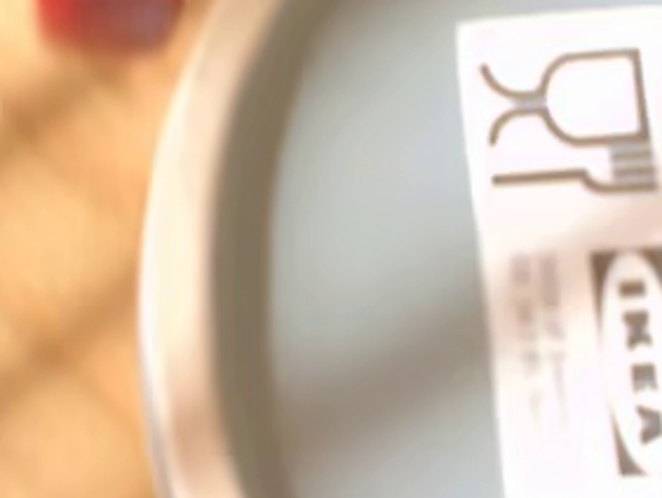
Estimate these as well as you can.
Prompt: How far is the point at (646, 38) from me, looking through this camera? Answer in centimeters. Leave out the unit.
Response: 15.2

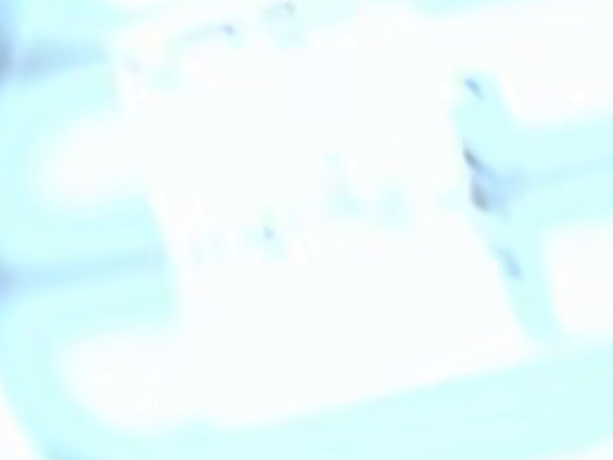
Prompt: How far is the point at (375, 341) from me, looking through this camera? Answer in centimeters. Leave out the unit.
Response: 10.5

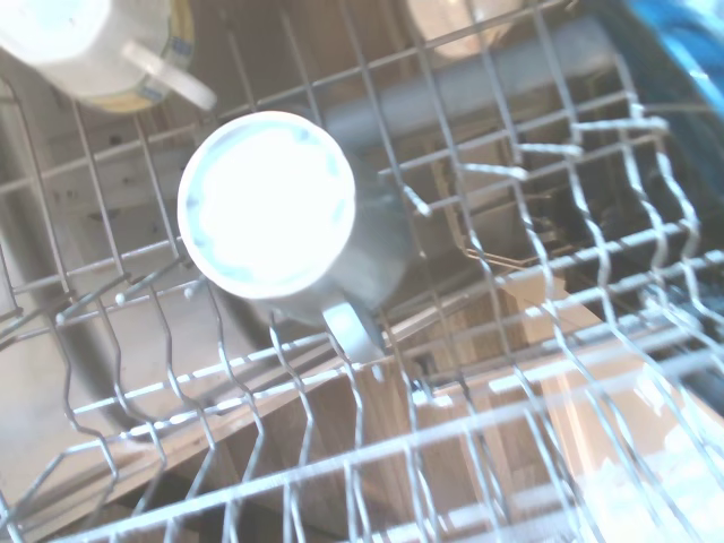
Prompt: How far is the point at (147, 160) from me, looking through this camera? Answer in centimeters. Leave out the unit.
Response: 37.7

